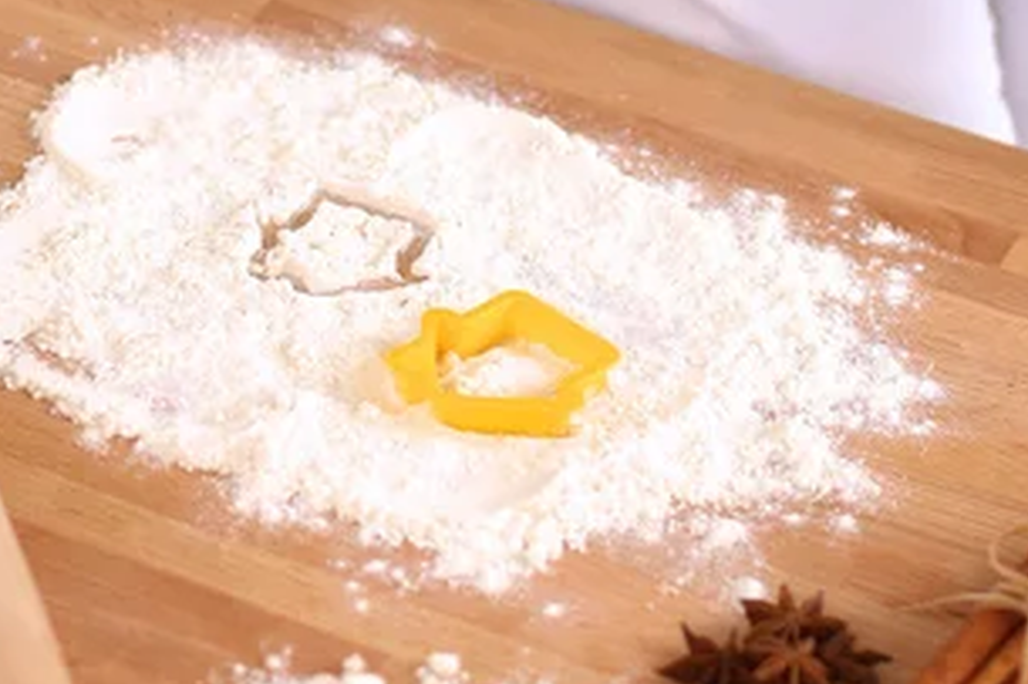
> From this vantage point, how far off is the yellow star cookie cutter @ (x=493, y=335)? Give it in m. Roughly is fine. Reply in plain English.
Along the camera's viewing axis, the yellow star cookie cutter @ (x=493, y=335) is 1.12 m out.
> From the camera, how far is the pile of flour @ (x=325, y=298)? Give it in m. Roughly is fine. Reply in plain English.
Along the camera's viewing axis, the pile of flour @ (x=325, y=298) is 1.13 m out.
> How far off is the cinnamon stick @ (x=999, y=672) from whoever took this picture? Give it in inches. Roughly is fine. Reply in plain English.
Looking through the camera, the cinnamon stick @ (x=999, y=672) is about 40 in away.
